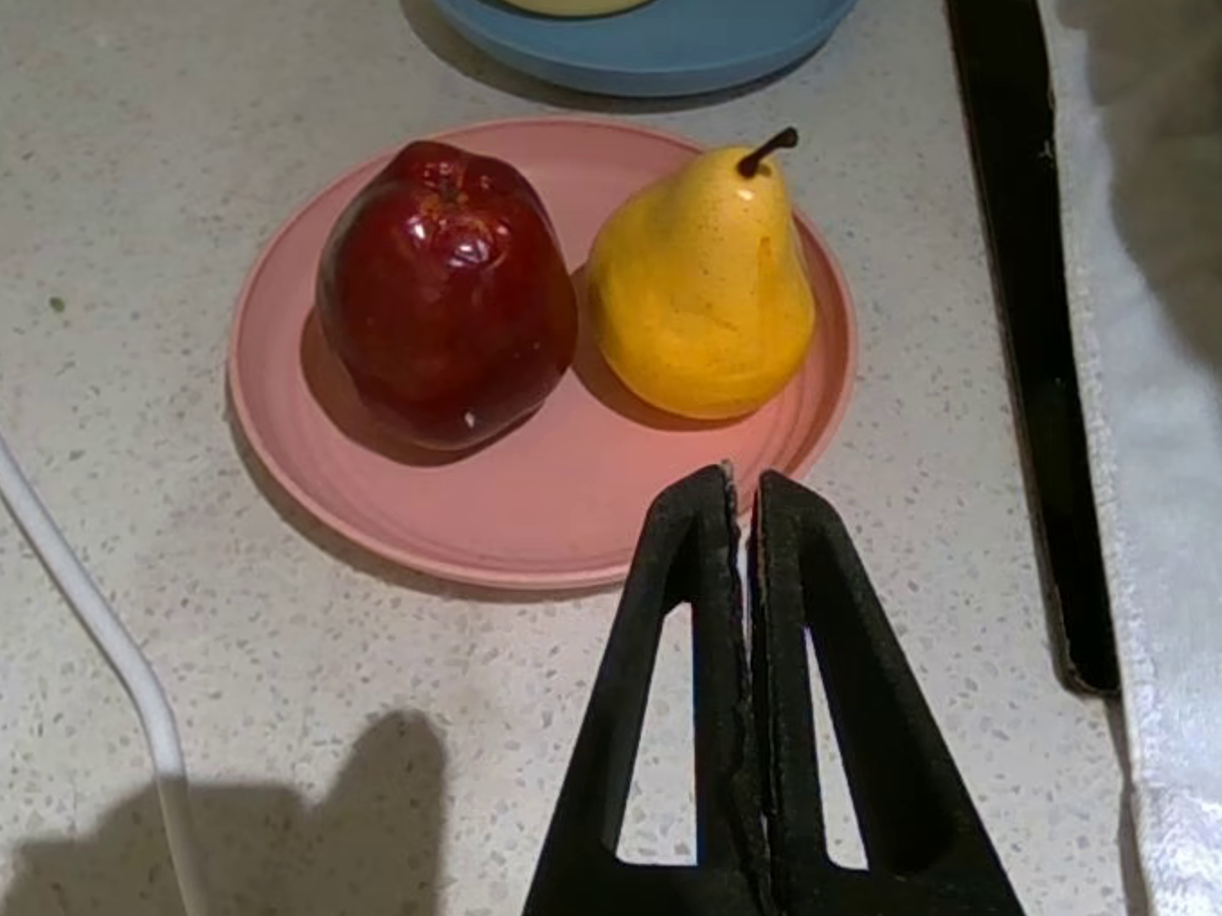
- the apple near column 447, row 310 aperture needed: 7 cm
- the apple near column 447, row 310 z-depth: 32 cm
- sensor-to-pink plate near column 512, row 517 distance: 36 cm
